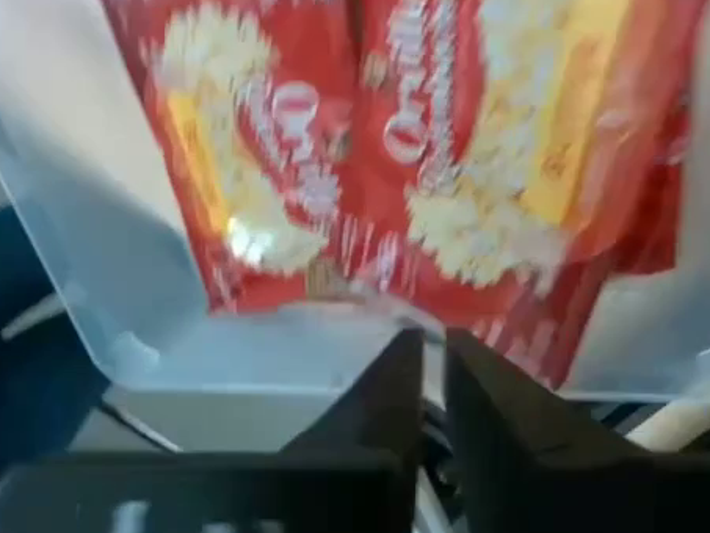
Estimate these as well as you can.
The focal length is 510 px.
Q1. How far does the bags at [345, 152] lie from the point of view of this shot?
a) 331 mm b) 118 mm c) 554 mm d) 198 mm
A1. d

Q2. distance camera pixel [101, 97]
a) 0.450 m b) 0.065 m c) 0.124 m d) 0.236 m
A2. d

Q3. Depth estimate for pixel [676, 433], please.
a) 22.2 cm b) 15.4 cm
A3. a

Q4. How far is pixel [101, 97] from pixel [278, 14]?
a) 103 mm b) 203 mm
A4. a

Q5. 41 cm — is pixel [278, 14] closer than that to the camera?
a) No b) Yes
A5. b

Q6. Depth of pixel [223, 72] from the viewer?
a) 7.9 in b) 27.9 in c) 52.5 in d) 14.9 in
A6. a

